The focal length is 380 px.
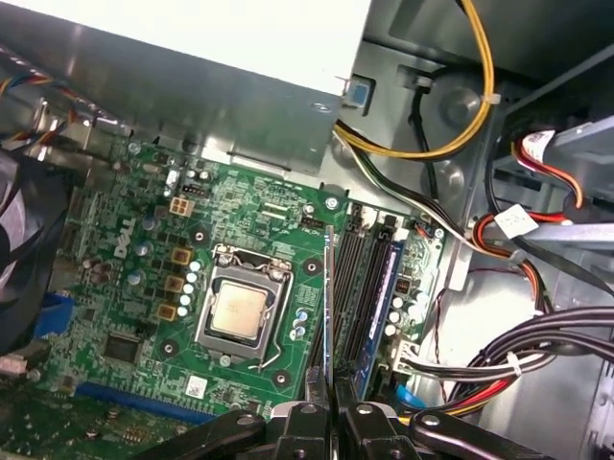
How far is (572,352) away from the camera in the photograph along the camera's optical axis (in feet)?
0.610

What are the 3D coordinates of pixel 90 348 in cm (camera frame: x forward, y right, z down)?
(24.4, -13.9, 7.3)

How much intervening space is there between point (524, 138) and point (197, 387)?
24.4 centimetres

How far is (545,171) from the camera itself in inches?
7.31

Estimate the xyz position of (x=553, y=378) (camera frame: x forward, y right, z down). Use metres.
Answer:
(0.270, 0.178, 0.103)

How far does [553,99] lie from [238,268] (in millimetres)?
204

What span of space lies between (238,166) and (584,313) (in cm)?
21.0

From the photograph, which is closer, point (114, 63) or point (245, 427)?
point (245, 427)

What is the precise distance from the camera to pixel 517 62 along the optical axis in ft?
0.758

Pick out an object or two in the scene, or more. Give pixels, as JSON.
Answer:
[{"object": "ram", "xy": [330, 287]}]

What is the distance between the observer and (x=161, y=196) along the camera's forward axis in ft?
0.806

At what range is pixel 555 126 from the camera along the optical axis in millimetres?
187

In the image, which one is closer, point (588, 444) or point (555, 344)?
point (555, 344)

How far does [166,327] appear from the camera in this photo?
0.246 metres

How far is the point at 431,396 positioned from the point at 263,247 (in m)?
0.155

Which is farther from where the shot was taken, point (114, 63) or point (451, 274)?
point (451, 274)

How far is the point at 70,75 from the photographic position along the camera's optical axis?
16.4 centimetres

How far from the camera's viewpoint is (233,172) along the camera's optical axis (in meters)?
0.247
